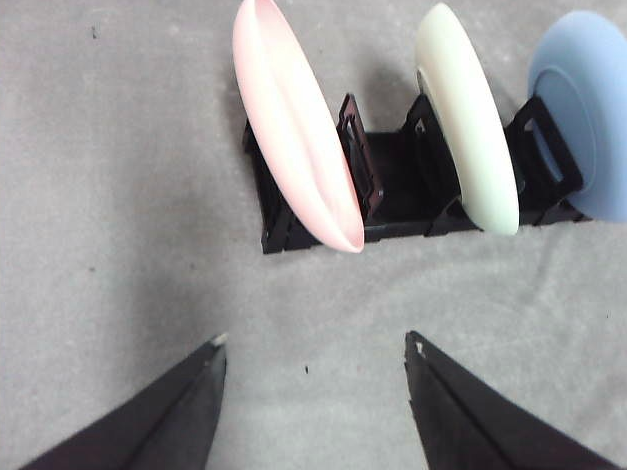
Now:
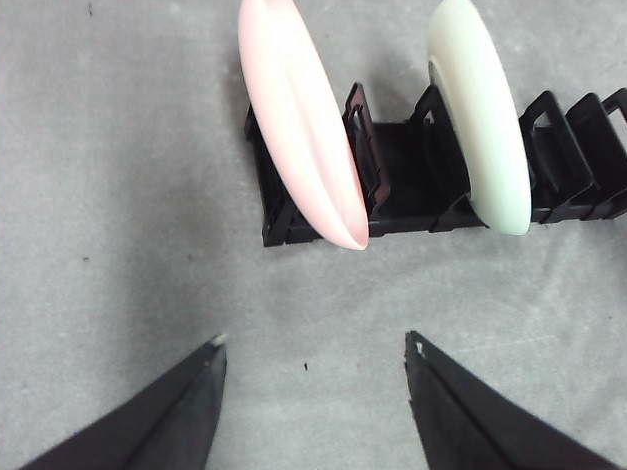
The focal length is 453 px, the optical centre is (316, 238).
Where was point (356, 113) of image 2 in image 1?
[349, 123]
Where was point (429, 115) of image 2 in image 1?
[420, 124]
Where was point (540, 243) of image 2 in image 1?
[534, 245]
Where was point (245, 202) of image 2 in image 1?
[245, 212]
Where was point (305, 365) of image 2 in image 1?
[306, 368]
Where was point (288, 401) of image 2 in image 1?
[290, 403]
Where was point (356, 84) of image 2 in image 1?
[348, 95]
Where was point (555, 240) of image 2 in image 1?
[549, 242]
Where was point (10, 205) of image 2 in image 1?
[19, 220]
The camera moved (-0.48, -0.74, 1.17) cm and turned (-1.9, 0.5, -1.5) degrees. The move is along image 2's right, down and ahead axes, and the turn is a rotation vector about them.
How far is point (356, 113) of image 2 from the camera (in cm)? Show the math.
Match in image 1: (349, 123)
Lens distortion: small
Without the rotation = (349, 123) rotated by (1.9, -0.5, 1.5) degrees = (349, 108)
Shift in x = 349 - 356 = -7 px, too small to triangulate
Estimated depth: about 40.1 cm
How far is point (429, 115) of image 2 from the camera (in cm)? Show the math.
Match in image 1: (420, 124)
Lens distortion: small
Without the rotation = (420, 124) rotated by (1.9, -0.5, 1.5) degrees = (420, 111)
Shift in x = 420 - 429 = -9 px, too small to triangulate
Estimated depth: about 45.1 cm
